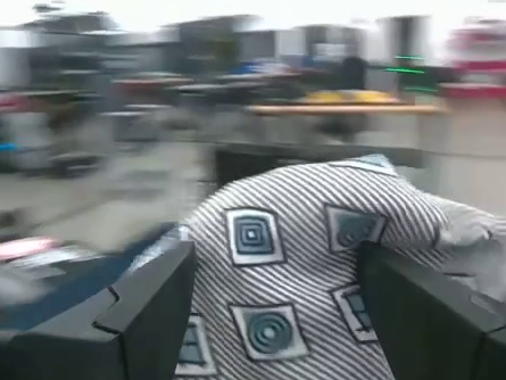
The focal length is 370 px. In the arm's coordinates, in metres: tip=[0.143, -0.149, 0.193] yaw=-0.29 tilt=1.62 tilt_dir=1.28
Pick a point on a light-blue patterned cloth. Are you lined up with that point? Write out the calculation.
Light-blue patterned cloth: at (285, 282)
Spot straight below the gripper: (284, 254)
Gap right in the picture ≈ 0.000 m
Gap up in the picture ≈ -0.005 m
Picture right, in the arm's axes = (cos(yaw), sin(yaw)) = (cos(-0.29), sin(-0.29)) = (0.958, -0.286)
Picture up, in the arm's axes = (-sin(yaw), cos(yaw)) = (0.286, 0.958)
Move = gap right · picture right + gap up · picture up = 0.000 · (0.958, -0.286) + (-0.005) · (0.286, 0.958) = (-0.001, -0.005) m
New position = tip + move = (0.143, -0.149) + (-0.001, -0.005) = (0.142, -0.154) m
Length of the move = √((-0.001)² + (-0.005)²) = 0.005 m
Lined up (within 0.02 m)? 0.005 < 0.02, so yes
